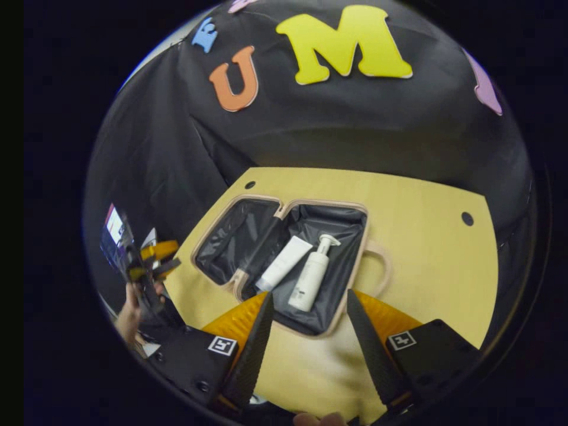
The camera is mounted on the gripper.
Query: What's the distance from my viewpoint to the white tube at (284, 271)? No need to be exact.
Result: 389 mm or so.
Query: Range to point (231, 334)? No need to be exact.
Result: I'd estimate 82 mm.
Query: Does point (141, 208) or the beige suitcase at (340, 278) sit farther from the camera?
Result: Point (141, 208) is the more distant one.
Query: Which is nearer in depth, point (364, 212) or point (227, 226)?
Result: That would be point (364, 212).
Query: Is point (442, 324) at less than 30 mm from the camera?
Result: No.
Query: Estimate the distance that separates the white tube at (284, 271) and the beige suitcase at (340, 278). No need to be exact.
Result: Looks like 118 mm.
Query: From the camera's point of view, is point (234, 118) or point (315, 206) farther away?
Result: Point (234, 118) is further.
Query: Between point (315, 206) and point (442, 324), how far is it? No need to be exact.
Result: It's about 410 mm.
